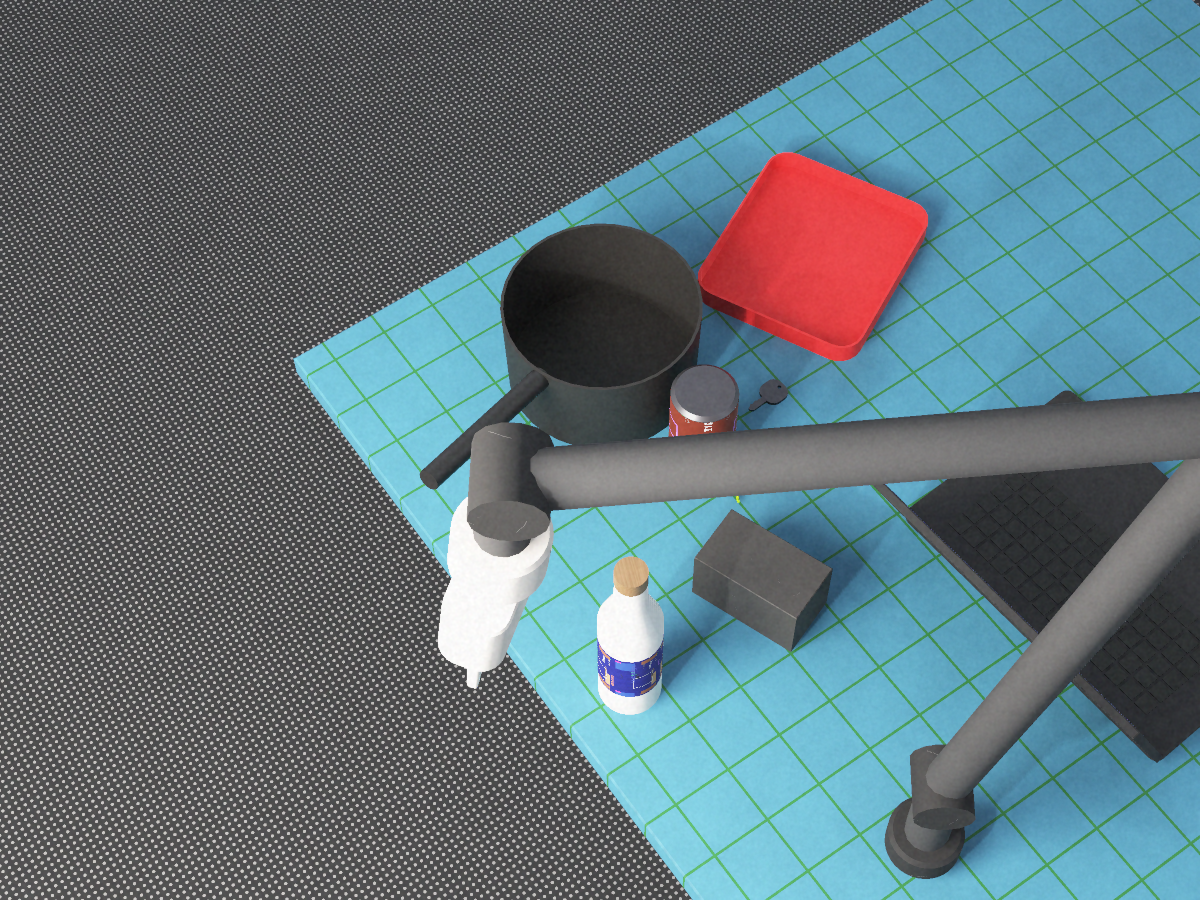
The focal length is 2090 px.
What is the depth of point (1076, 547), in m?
2.03
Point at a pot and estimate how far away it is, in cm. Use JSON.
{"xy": [591, 337], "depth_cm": 217.3}
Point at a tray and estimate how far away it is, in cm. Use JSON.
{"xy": [812, 256], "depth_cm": 222.6}
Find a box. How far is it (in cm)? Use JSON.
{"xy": [761, 580], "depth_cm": 195.0}
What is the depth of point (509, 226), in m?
3.24
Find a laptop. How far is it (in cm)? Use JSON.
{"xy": [1052, 556], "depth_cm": 202.7}
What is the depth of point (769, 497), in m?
2.08
